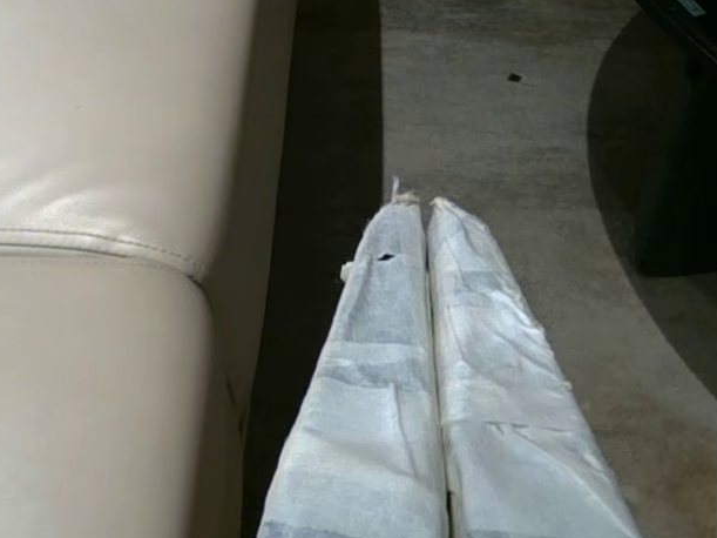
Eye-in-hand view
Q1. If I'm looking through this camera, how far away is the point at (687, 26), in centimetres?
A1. 48.5 centimetres.

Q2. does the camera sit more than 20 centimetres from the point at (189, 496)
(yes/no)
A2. Yes.

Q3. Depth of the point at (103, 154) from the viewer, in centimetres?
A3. 40.4 centimetres.

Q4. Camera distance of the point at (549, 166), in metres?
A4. 0.999 metres.

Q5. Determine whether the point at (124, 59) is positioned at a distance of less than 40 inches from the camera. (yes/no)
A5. Yes.

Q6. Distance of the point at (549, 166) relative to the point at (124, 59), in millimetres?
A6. 676 millimetres.

